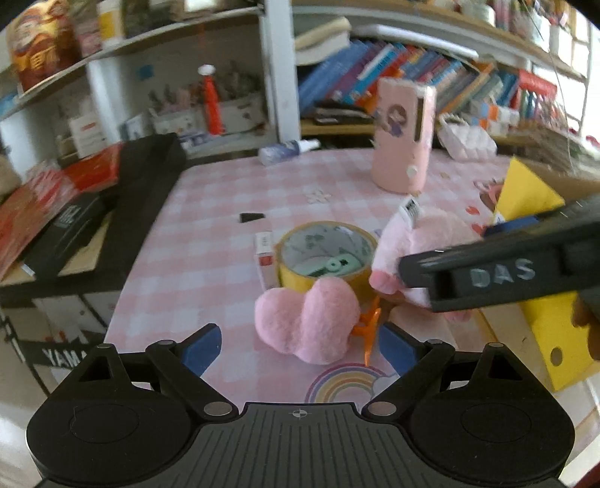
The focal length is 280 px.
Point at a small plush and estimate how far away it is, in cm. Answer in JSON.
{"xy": [309, 326], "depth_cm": 18.2}
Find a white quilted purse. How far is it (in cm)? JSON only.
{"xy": [465, 143], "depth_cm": 46.0}
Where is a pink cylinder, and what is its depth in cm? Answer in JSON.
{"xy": [407, 104], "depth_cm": 30.0}
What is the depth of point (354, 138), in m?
0.552
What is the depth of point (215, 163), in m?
0.511
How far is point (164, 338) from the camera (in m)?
0.228
